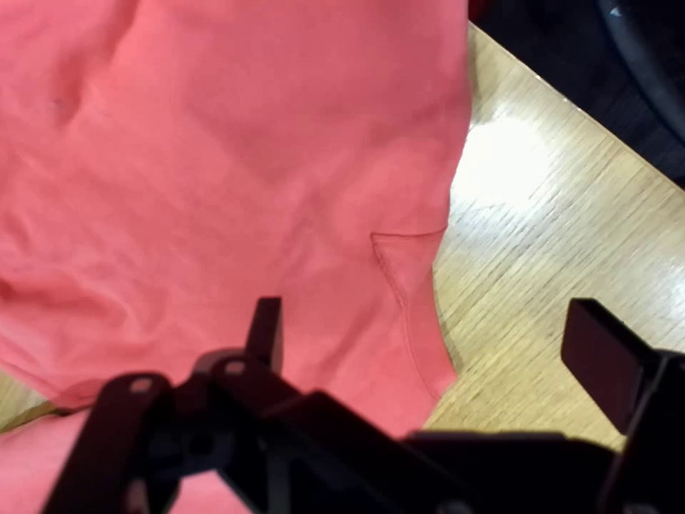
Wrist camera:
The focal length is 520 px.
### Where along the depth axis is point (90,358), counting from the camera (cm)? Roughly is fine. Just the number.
39

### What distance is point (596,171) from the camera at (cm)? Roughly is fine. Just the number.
32

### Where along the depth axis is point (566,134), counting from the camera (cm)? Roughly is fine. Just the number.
32

